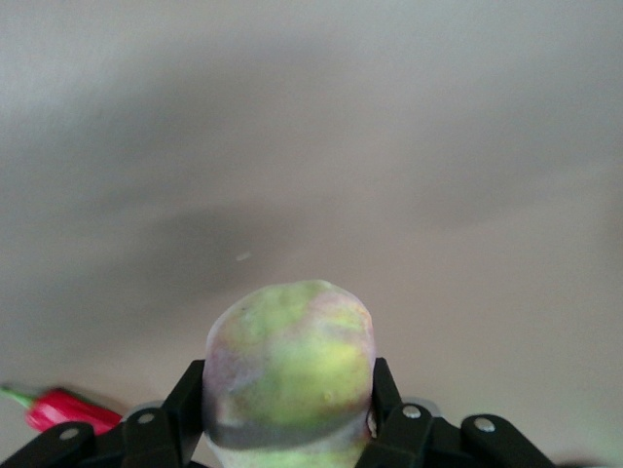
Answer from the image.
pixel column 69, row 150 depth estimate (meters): 0.283
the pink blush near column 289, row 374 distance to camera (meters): 0.122
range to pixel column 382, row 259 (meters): 0.333
